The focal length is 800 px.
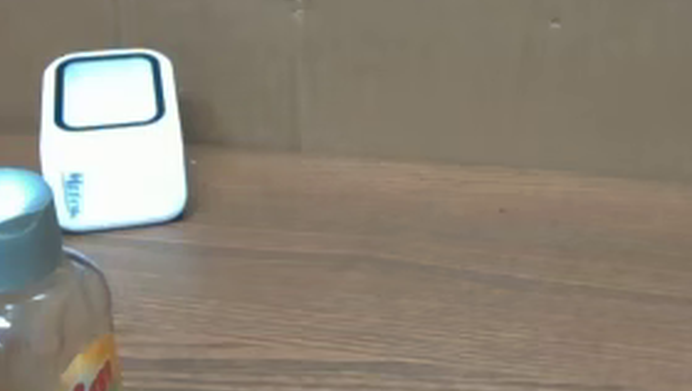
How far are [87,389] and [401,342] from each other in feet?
0.70

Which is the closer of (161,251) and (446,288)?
(446,288)

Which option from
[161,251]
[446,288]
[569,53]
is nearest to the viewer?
[446,288]

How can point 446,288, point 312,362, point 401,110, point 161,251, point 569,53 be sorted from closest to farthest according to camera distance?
point 312,362, point 446,288, point 161,251, point 569,53, point 401,110

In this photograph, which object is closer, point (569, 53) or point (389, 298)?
point (389, 298)

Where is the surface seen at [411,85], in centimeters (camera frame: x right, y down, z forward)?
(5.1, -8.5, 61.8)

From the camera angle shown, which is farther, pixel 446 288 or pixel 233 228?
pixel 233 228

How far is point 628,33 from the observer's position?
1.854ft

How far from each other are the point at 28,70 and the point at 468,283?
1.419ft

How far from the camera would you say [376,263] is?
499 millimetres

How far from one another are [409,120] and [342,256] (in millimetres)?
164

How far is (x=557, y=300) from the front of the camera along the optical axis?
45.9 centimetres

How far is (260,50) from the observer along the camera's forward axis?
0.63 m

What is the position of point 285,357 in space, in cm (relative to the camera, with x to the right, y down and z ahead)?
(-3.1, 8.3, 41.5)

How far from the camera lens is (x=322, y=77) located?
63.1 cm

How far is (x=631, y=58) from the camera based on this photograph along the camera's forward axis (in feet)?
1.88

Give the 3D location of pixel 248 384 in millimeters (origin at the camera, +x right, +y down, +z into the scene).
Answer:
(-47, 93, 397)

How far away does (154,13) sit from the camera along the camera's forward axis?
0.64 meters

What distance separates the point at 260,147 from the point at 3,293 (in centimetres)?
45.2

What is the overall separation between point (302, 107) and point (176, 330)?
259 mm

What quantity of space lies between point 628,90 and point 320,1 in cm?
23.9

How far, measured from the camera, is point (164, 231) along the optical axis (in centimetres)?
53.9

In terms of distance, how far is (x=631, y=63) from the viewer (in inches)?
22.57
